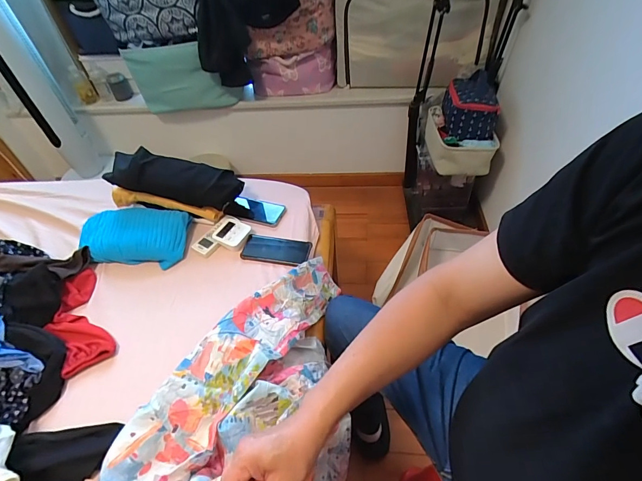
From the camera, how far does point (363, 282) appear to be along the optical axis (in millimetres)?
1403

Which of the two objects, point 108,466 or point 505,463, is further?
point 108,466

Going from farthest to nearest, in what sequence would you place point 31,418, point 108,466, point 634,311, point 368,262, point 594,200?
point 368,262, point 31,418, point 108,466, point 594,200, point 634,311

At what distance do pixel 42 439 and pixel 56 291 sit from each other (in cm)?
31.9

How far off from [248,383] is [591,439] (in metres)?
0.451

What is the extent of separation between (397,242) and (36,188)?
1.318 m

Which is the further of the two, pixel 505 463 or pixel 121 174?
pixel 121 174

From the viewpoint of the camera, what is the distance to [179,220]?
921 millimetres

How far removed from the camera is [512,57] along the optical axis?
1.166 metres

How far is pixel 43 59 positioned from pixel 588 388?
6.224 feet

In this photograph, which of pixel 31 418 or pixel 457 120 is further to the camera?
pixel 457 120

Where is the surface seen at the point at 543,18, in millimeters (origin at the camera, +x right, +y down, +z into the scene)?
(681, -679, 1092)

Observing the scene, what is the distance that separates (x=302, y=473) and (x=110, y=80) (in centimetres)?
184.6

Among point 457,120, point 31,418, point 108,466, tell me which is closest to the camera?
point 108,466

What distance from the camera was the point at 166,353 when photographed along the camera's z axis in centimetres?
73.1

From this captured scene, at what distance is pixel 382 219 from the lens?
164.9 cm

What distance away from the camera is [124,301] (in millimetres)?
810

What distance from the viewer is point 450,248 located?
4.123 ft

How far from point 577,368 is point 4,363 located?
874mm

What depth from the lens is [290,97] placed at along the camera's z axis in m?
1.539

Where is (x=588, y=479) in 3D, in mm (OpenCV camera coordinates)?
(184, 164, 245)

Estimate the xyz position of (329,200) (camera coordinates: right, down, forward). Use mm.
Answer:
(45, -201, 1804)

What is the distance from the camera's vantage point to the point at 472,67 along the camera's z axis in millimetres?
1307
